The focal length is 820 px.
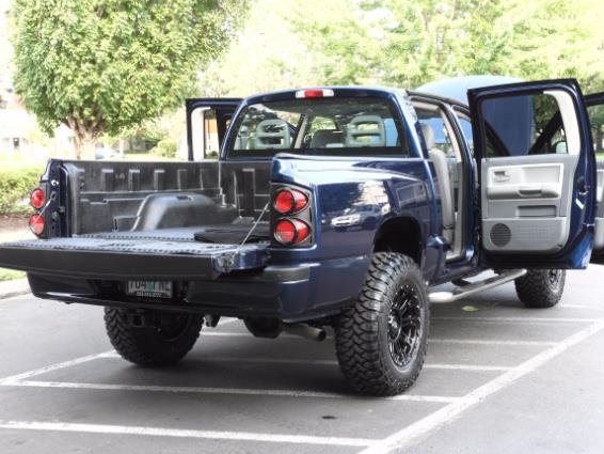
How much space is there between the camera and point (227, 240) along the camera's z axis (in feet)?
16.4

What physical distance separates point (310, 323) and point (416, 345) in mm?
780

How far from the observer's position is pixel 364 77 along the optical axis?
21.8 m

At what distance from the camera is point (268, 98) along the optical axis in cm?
644

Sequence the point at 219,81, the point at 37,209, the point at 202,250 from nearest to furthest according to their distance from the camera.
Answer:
the point at 202,250 → the point at 37,209 → the point at 219,81

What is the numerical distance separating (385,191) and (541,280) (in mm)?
3376

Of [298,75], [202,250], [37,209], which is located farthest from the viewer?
[298,75]

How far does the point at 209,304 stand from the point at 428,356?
7.58 ft

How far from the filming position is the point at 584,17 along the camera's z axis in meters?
22.9

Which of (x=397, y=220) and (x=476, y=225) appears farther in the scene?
(x=476, y=225)

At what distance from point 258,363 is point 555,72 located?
18185 mm

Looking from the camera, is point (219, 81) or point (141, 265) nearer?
point (141, 265)

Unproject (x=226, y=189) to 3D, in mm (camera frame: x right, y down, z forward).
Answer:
(-579, -288, 6344)

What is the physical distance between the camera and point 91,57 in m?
16.4

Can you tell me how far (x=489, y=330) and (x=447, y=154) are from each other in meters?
1.58

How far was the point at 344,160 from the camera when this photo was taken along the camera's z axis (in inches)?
190

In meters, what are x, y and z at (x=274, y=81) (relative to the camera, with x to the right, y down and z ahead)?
(-1.60, -8.55, 48.40)

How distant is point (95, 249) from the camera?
454 cm

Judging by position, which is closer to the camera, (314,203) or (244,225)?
(314,203)

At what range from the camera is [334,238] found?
4574 millimetres

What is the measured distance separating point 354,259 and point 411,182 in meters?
0.92

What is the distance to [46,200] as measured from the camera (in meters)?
5.07

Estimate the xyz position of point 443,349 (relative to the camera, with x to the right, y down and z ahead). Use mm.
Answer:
(1103, 957, 6432)
